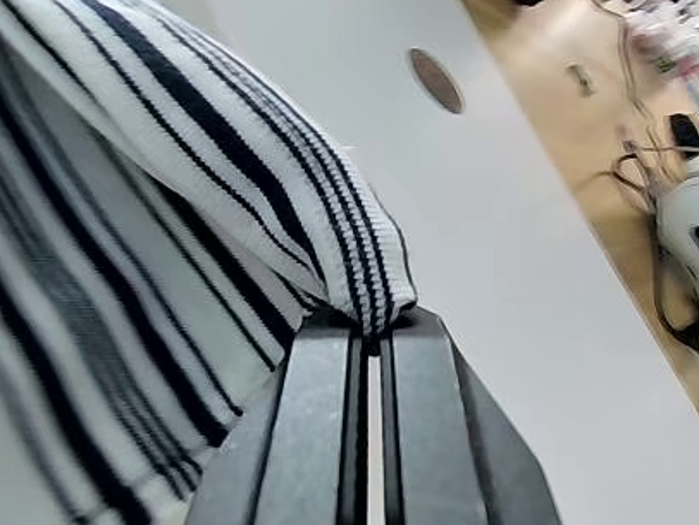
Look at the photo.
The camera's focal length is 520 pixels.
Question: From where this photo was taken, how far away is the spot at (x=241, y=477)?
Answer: Approximately 63 mm

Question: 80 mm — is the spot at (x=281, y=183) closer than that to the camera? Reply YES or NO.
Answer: NO

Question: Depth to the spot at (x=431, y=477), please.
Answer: Approximately 60 mm

